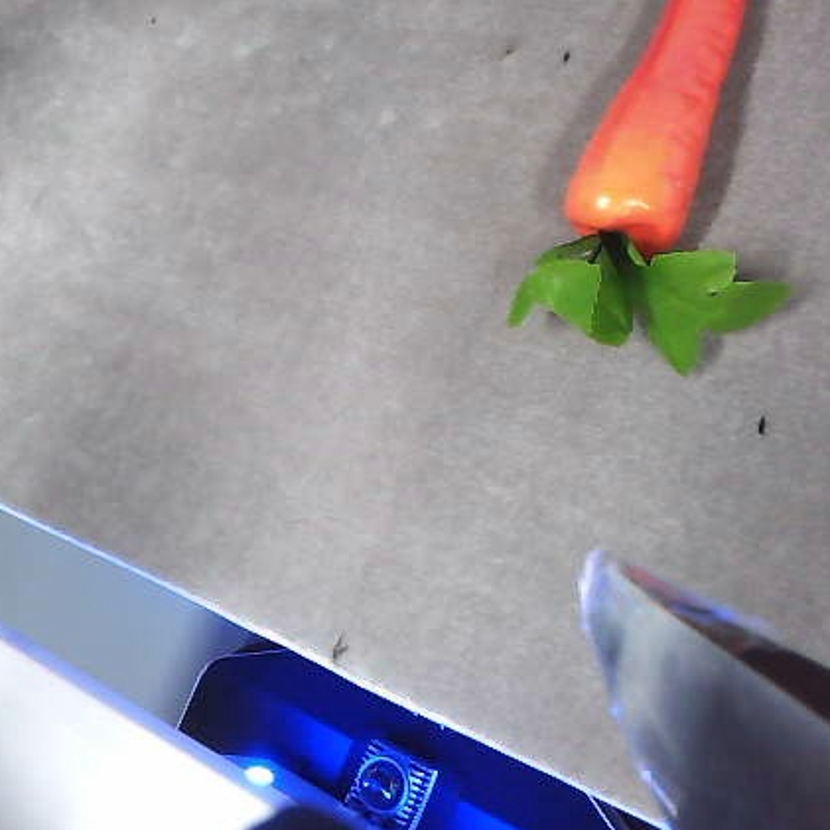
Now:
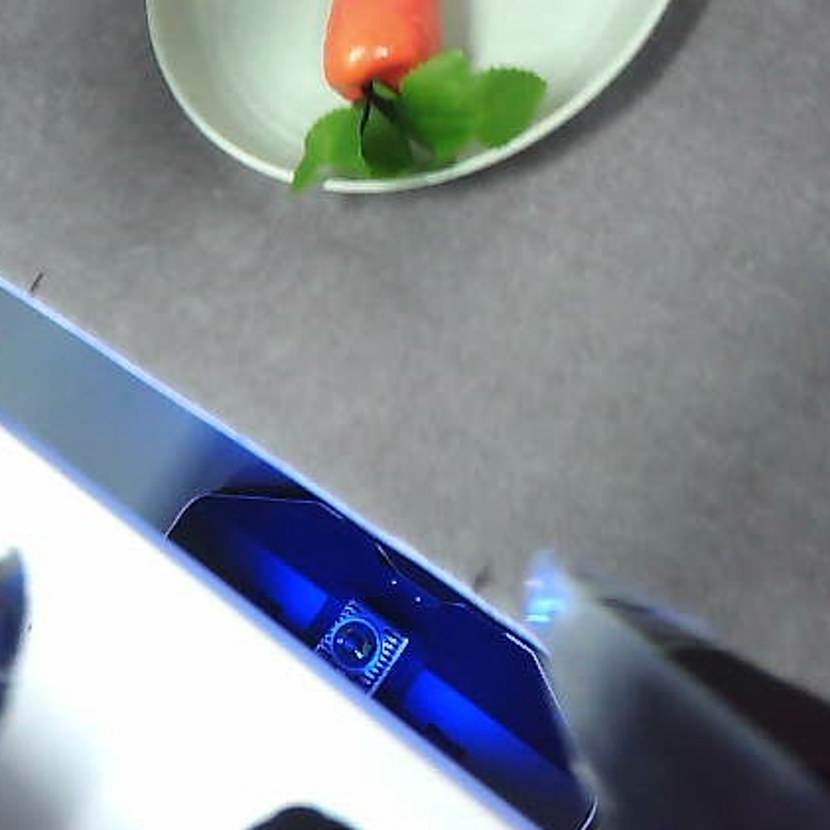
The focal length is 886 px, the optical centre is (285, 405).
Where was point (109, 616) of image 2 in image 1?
[31, 749]
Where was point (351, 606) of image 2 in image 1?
[374, 745]
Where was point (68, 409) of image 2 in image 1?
[86, 599]
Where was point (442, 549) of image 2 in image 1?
[300, 627]
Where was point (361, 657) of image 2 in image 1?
[390, 797]
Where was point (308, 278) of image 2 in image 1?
[166, 416]
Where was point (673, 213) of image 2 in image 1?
[437, 305]
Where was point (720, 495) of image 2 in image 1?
[514, 531]
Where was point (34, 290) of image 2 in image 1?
out of view
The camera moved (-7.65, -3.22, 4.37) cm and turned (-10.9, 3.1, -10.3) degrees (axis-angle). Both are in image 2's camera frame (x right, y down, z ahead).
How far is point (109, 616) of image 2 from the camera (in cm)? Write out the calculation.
In image 1: (31, 749)
Lens distortion: small
Corrected for the turn = (31, 749) rotated by (10.9, -3.1, 10.3) degrees = (-49, 519)
Disparity in x = -49 - 109 = -158 px
Pixels from centre = -49 - 285 = -334 px
Depth = (focal length * move right - pixels from centre * move ahead) / disparity = (886 * (-7.65) - (-334) * 4.37) / (-158) = (-6777.9 - (-1459.58)) / (-158) = -5318.32 / (-158) = 33.7 cm
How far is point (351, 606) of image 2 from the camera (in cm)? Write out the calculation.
In image 1: (374, 745)
Lens distortion: small
Corrected for the turn = (374, 745) rotated by (10.9, -3.1, 10.3) degrees = (278, 568)
Disparity in x = 278 - 351 = -73 px
Pixels from centre = 278 - 285 = -7 px
Depth = (focal length * move right - pixels from centre * move ahead) / disparity = (886 * (-7.65) - (-7) * 4.37) / (-73) = (-6777.9 - (-30.59)) / (-73) = -6747.31 / (-73) = 92.4 cm
